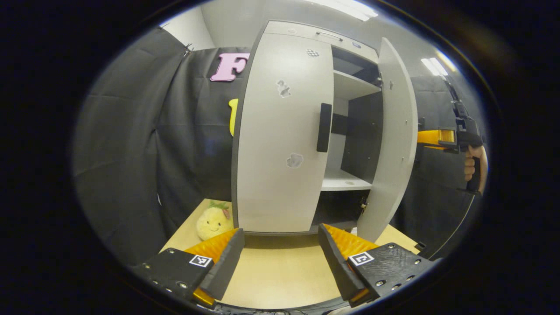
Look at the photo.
For the log: distance between the shoe cabinet at x=284, y=144 and the black vertical handle at x=323, y=127 (m)? A rough figure will do. Leave out the unit.
0.13

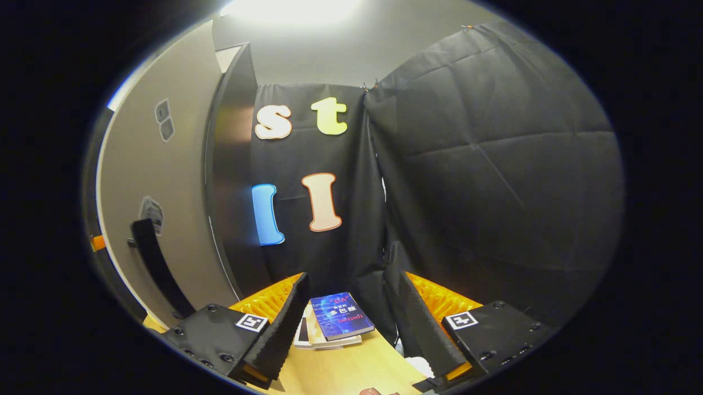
For the log: distance between the spot at pixel x=265, y=202 and the blue book at x=341, y=315 (m)? A rough figure will do. Leave out the unit.
0.61

